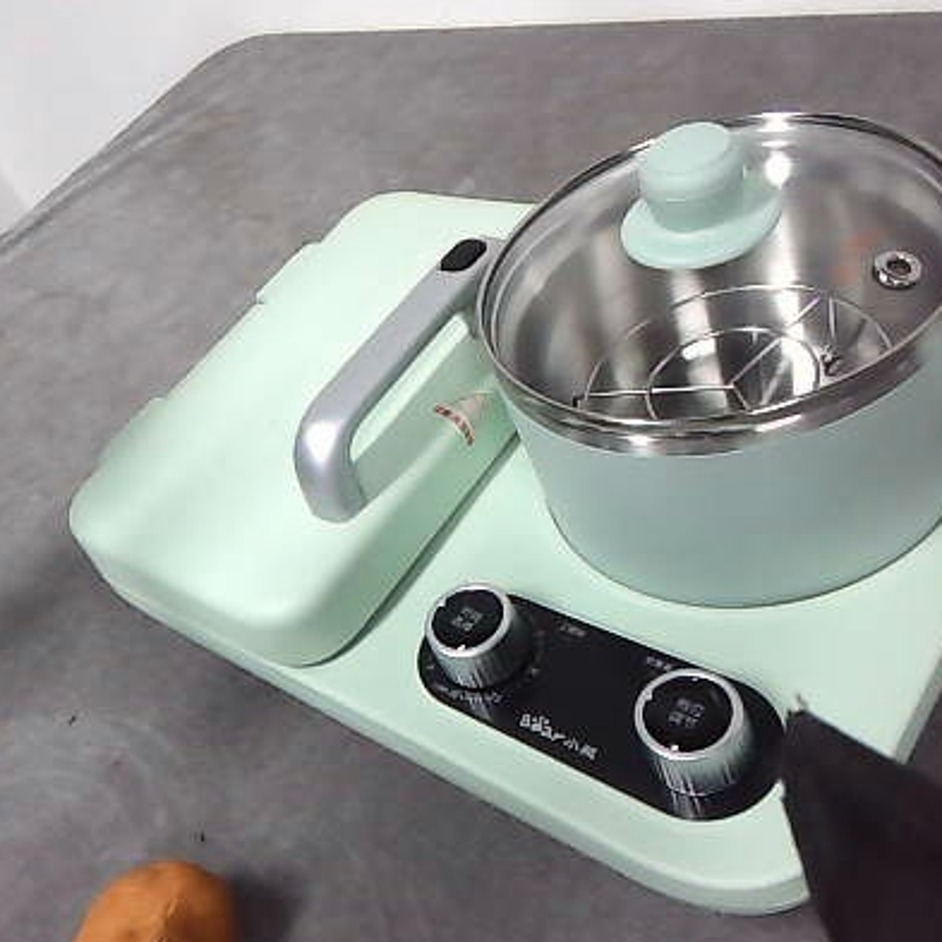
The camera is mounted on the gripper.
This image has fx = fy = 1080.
You're trying to reach the lid located at (739, 279). Move left or right?
From what I can see, right.

Where is the lid located at (739, 279) vertically relative to where my hand is pointing, in the wrist camera image?
Estimate: 0.010 metres up.

Tell me whether the jaws would still fall short of the lid located at (739, 279) once pushed 0.2 metres along their axis. Yes or no?
Yes

